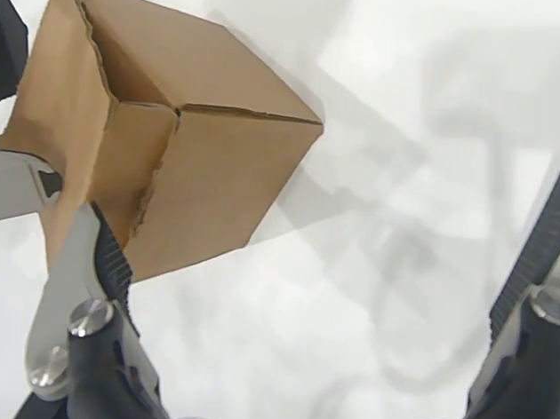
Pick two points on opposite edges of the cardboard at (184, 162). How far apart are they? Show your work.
Physical span ≈ 10.9 cm
Edges: (15, 104), (278, 194)
Apparent span = √((278 − 15)² + (194 − 104)²) = 278 px
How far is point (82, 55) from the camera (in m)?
0.12
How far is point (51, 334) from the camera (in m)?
0.08
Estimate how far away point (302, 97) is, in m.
0.19
